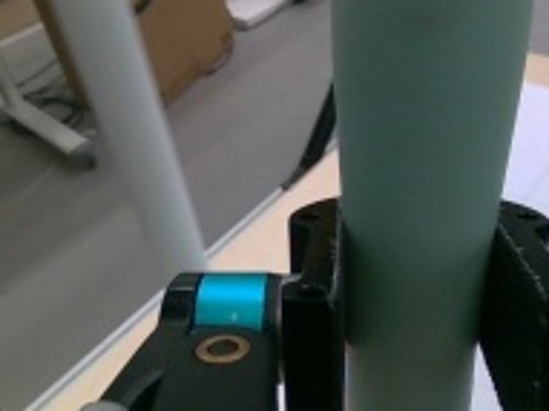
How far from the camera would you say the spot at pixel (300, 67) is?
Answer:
Looks like 2.13 metres.
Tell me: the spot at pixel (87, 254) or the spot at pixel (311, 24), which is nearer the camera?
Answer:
It looks like the spot at pixel (87, 254) is nearer.
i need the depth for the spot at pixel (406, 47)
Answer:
That's 0.07 metres.
